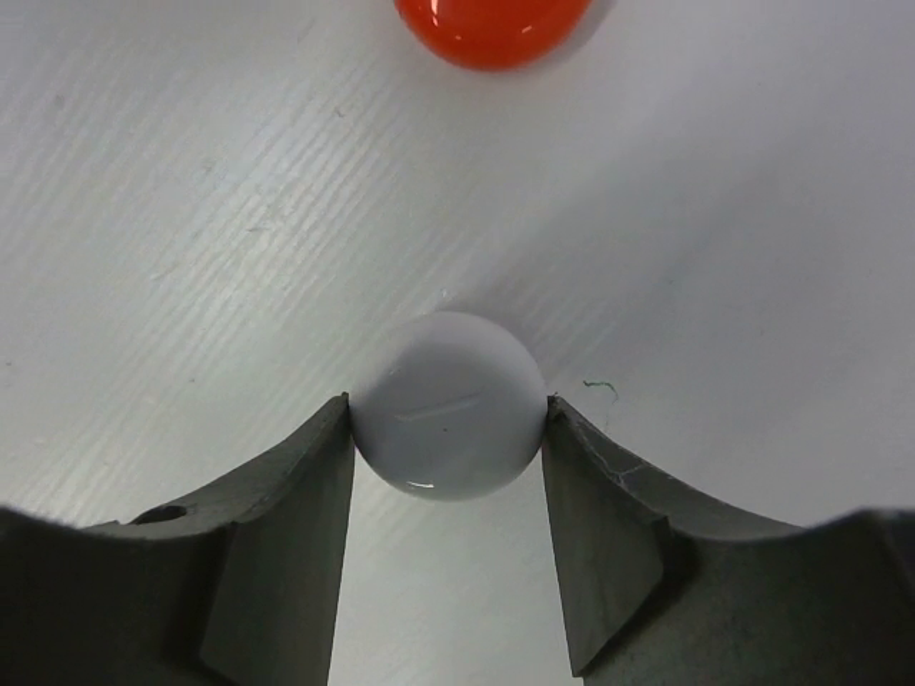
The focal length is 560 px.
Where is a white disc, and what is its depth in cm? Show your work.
Position in the image: (449, 413)
Edge pixels: (398, 487), (508, 332)
Size in the image = sqrt((508 - 398)^2 + (487 - 332)^2) = 190 px
Physical size: about 4.5 cm
Distance = focal length * physical size / size in the image = 560 * 4.5 / 190 = 13.3 cm
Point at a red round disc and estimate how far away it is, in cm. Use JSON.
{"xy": [478, 35], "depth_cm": 12.3}
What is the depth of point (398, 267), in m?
0.153
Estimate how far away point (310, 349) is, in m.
0.161
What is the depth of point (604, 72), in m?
0.138
